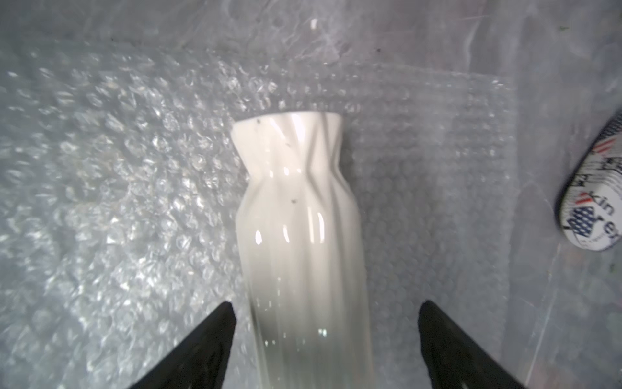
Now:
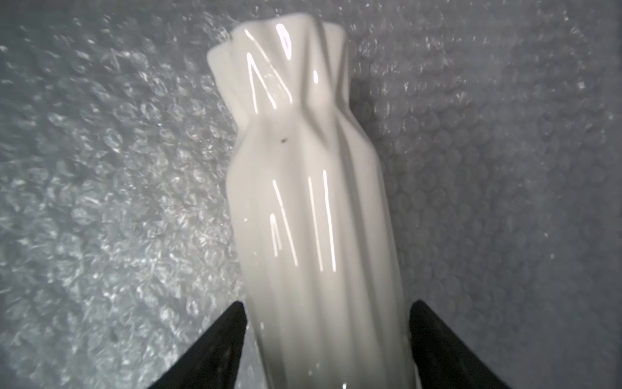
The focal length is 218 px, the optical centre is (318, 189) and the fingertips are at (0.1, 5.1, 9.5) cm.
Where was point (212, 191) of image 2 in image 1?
[212, 216]
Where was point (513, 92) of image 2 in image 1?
[450, 152]
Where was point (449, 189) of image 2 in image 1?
[403, 221]
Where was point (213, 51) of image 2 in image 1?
[239, 124]
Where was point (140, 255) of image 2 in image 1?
[142, 274]
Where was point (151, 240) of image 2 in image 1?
[154, 260]
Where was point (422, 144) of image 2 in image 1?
[386, 186]
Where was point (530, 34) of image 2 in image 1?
[464, 111]
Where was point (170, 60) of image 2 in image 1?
[184, 100]
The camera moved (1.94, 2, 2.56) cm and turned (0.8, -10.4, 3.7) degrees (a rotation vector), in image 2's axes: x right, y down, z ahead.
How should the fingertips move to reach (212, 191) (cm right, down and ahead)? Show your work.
Same point in image 1: (212, 216)
Lens distortion: small
Without the rotation = (212, 216) rotated by (-0.8, 10.4, -3.7) degrees = (259, 222)
Shift in x = 259 - 212 = 47 px
Pixels from centre = 259 - 318 = -59 px
Depth = (focal length · move right - pixels from centre · move ahead) / shift = (218 · 1.94 - (-59) · 2.56) / 47 = (422.92 - (-151.04)) / 47 = 573.96 / 47 = 12.2 cm
Right of the camera = (x - centre x) · depth / focal length = (212 - 318) · 12.2 / 218 = -5.9 cm
Down from the camera = (y - centre y) · depth / focal length = (191 - 189) · 12.2 / 218 = 0.1 cm
Offset = (right, down, depth) - fingertips = (-5.9, 0.1, 12.2) - (0.1, 5.1, 9.5) = (-6.0, -5.0, 2.7) cm
Between the fingers? no
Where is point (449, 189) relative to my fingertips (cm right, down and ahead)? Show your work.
Same point in image 1: (403, 221)
Lens distortion: small, but non-square pixels can throw off triangulation
Depth by eye ≈ 13.0 cm
Right of the camera = (x - centre x) · depth / focal length = (449 - 318) · 13.0 / 218 = 7.8 cm
Down from the camera = (y - centre y) · depth / focal length = (189 - 189) · 13.0 / 218 = 0.0 cm
Offset = (right, down, depth) - fingertips = (7.8, 0.0, 13.0) - (0.1, 5.1, 9.5) = (7.7, -5.1, 3.5) cm
Between the fingers? no
